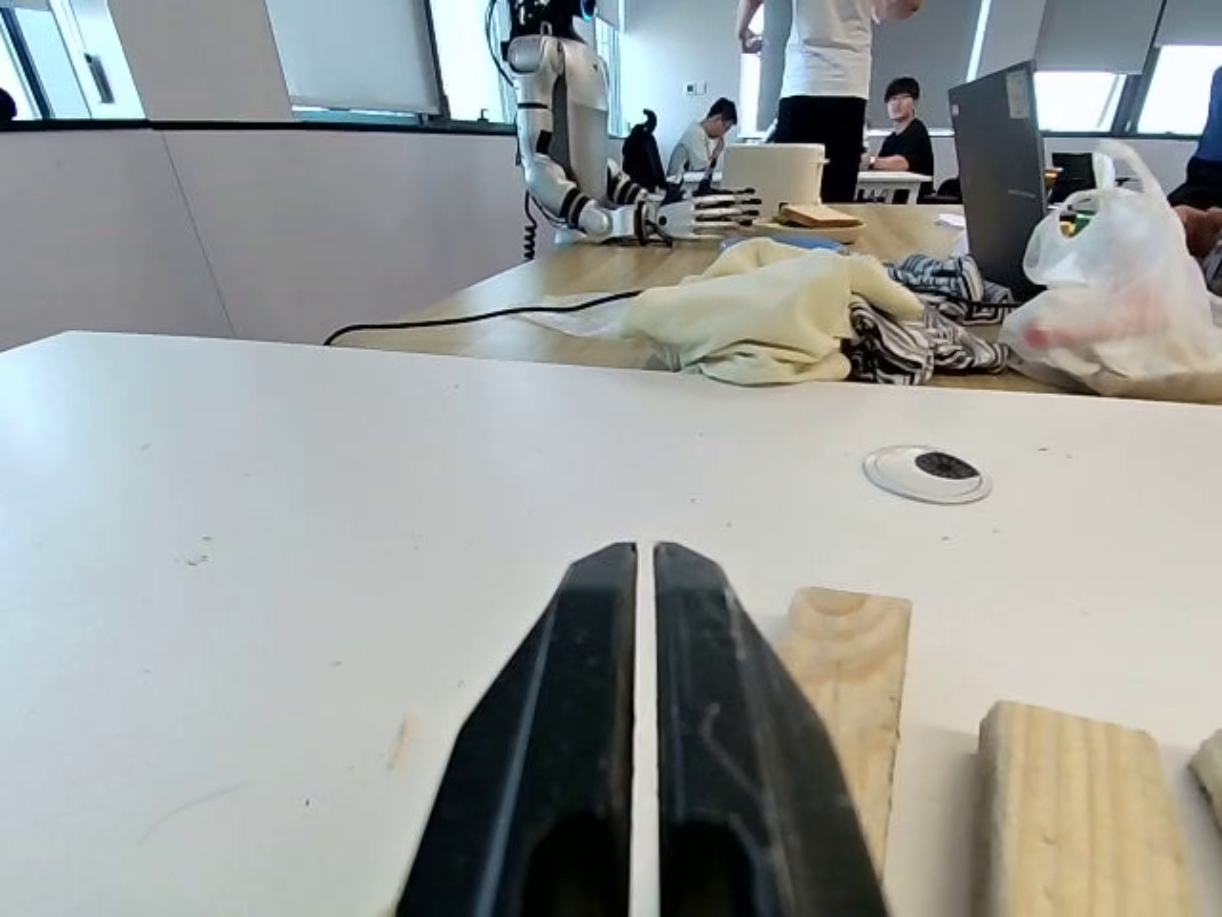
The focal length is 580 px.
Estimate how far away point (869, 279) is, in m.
0.409
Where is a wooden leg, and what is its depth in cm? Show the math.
Position in the image: (1079, 839)
Edge pixels: (980, 810), (1173, 810)
Span in the image = 1173 - 980 = 193 px
Actual span ≈ 4.2 cm
Depth = focal length × actual span / span in the image = 580 × 4.2 / 193 = 12.6 cm
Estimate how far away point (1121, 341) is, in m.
0.401
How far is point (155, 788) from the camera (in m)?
0.156
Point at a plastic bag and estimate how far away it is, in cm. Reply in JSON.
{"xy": [1121, 323], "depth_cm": 40.1}
